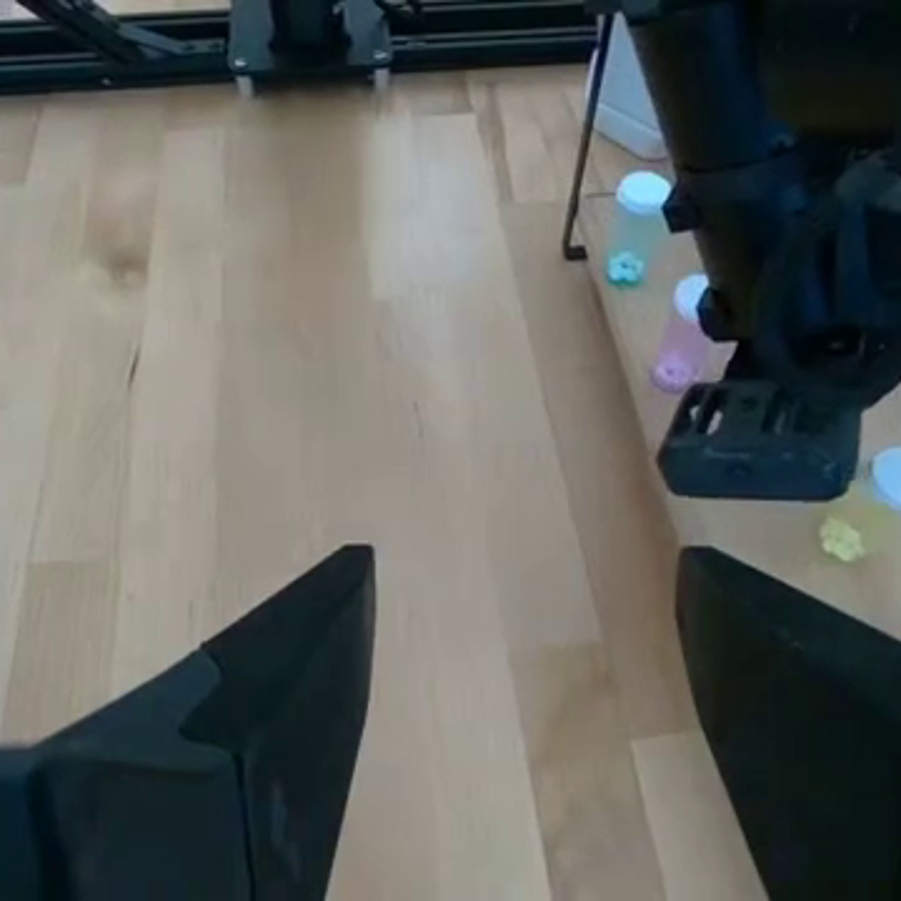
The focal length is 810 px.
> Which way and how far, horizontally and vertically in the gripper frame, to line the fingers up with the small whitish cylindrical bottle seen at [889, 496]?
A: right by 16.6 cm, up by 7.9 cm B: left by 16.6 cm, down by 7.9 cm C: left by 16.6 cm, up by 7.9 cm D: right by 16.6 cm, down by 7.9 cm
D
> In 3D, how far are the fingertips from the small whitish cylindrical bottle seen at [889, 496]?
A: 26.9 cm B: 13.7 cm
A
